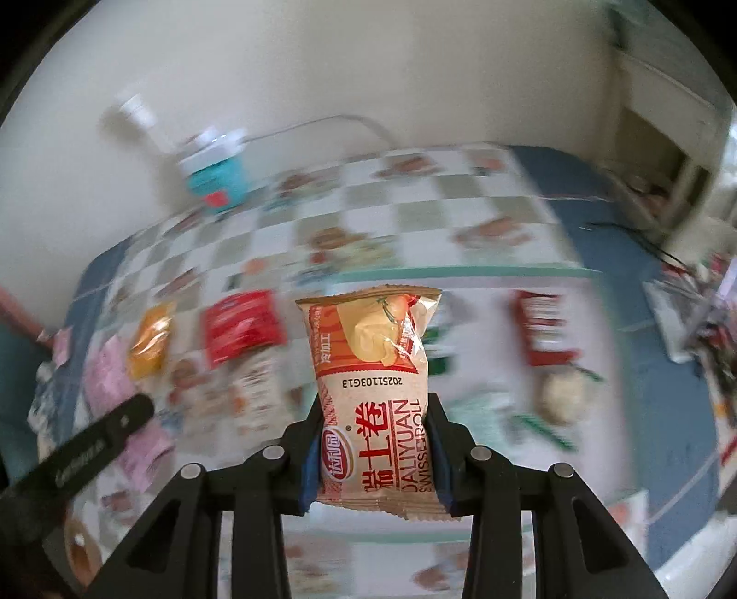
nearer item, the surface at column 207, row 442 vs the surface at column 281, row 183 - The surface at column 207, row 442.
the surface at column 596, row 333 depth - 22.8 cm.
camera range to the surface at column 201, row 305 - 32.0 cm.
camera-to-surface at column 172, row 460 distance - 22.7 cm.
camera range to the surface at column 229, row 416 - 24.6 cm.
the surface at column 594, row 334 depth - 22.9 cm.
